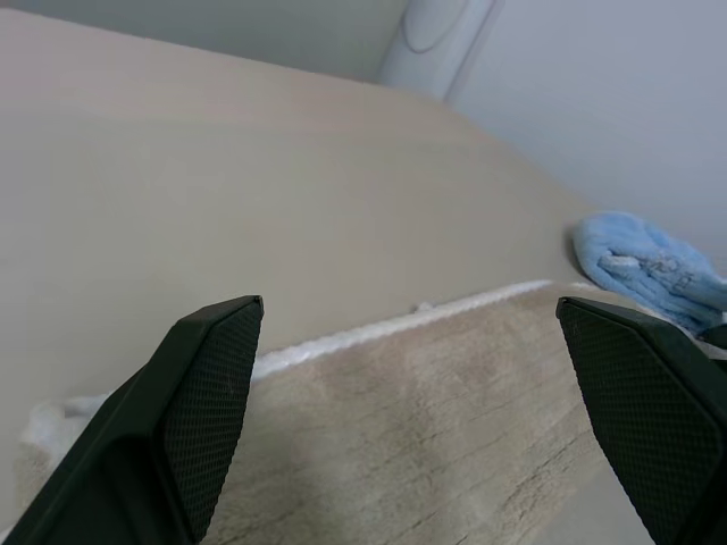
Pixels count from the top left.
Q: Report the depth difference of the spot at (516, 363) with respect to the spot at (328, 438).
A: 7.8 centimetres.
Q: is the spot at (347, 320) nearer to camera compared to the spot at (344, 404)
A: No.
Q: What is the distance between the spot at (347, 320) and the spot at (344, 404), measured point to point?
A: 5.3 centimetres.
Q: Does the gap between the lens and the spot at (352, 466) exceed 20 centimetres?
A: No.
